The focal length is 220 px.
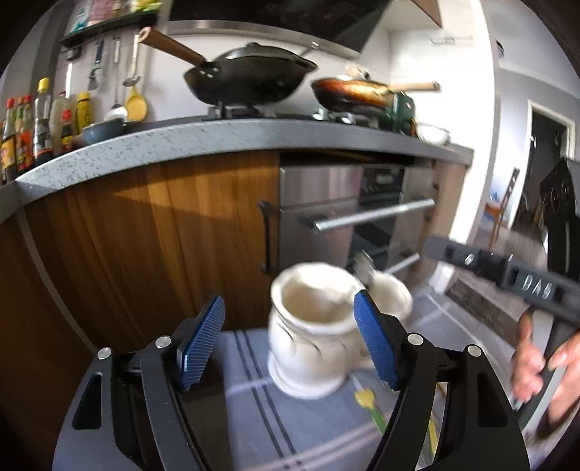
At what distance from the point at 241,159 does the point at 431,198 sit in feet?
2.324

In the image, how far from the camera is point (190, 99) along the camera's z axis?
0.652 m

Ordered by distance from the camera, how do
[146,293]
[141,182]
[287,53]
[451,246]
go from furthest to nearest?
[287,53] > [146,293] > [141,182] > [451,246]

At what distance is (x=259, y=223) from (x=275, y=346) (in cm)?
24.4

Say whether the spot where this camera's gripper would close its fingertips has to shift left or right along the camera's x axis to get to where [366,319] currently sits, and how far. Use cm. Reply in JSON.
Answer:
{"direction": "right", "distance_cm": 3.7}

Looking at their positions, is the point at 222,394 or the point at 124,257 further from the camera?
the point at 124,257

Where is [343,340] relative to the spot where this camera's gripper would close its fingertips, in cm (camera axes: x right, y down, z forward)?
(4.6, 5.1, 4.3)

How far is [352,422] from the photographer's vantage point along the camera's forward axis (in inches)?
7.75

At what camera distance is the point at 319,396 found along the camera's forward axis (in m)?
0.218

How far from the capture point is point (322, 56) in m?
0.796

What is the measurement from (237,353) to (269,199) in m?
0.257

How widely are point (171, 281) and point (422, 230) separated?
0.842 m

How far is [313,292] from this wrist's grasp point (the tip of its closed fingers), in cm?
9.8

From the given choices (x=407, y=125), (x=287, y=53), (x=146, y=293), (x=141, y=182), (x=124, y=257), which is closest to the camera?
(x=141, y=182)

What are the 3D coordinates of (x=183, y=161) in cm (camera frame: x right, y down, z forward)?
(-15.4, -11.3, 28.2)

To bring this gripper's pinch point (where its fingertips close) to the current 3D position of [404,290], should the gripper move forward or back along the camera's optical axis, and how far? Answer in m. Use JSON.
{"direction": "forward", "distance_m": 0.114}

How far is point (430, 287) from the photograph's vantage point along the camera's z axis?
115.6 cm

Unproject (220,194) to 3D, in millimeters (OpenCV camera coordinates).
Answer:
(-110, -71, 337)

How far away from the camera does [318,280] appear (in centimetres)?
22.1

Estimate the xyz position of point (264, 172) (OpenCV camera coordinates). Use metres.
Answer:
(-0.042, -0.111, 0.358)

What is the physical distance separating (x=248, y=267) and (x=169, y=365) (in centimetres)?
36.7

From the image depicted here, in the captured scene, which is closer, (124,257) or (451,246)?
(451,246)

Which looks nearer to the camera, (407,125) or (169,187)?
(169,187)

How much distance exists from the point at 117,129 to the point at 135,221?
1.096ft

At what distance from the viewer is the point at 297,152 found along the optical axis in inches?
17.96

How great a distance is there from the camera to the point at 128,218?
0.271 meters

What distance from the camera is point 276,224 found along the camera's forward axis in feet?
1.376
